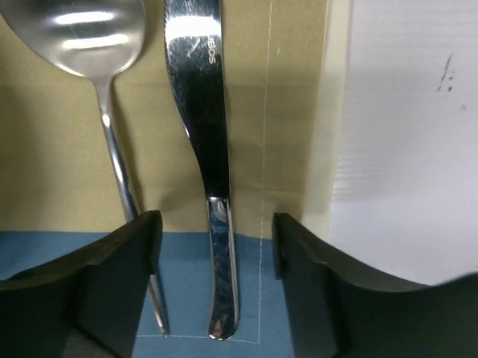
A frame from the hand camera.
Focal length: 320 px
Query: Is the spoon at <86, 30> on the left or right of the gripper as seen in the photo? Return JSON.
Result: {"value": "left"}
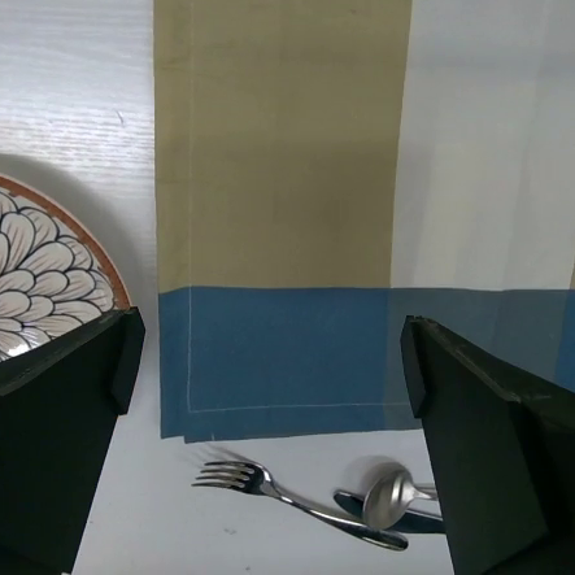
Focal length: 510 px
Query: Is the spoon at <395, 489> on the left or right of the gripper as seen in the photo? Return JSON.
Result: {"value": "right"}
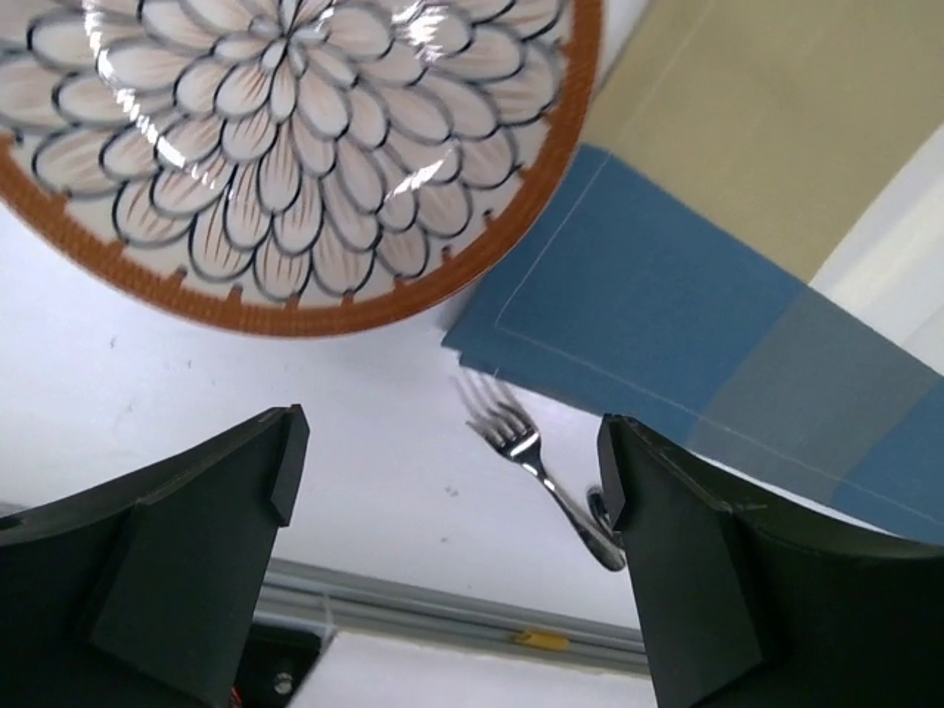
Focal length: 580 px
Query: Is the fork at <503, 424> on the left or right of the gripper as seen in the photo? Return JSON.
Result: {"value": "right"}
